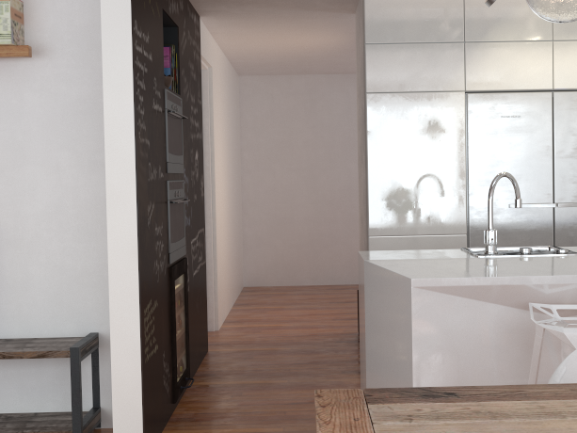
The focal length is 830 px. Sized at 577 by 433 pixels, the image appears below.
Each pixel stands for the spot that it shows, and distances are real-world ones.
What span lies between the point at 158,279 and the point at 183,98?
1.45 meters

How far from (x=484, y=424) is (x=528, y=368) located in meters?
1.75

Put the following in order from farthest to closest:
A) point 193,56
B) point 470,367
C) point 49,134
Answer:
point 193,56 > point 49,134 > point 470,367

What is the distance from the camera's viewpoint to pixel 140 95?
12.9 feet

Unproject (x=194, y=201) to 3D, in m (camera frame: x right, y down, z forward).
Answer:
(-0.64, -0.10, 5.73)

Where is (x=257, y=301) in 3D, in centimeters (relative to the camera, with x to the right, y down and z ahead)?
(-32, 89, 878)

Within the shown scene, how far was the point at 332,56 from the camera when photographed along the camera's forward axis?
836 cm

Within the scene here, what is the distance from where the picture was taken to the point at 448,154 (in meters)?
5.30

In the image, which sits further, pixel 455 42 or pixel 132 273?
pixel 455 42

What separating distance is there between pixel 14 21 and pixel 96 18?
0.40 meters

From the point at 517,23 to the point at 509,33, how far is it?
8 centimetres

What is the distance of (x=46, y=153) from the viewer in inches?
172

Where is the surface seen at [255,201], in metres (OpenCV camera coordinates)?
(-0.39, -0.17, 9.94)

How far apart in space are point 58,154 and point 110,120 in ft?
2.25

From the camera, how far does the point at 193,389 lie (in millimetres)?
5203

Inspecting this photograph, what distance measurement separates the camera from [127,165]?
3828 millimetres

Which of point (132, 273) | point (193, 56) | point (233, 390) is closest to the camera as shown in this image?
point (132, 273)

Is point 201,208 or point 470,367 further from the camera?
point 201,208

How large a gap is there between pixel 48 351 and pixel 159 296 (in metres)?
0.60

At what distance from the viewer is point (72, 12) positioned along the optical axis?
4.34 meters

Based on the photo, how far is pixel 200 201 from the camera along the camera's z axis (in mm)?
6028

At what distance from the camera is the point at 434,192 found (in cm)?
531

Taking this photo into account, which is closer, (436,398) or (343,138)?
(436,398)
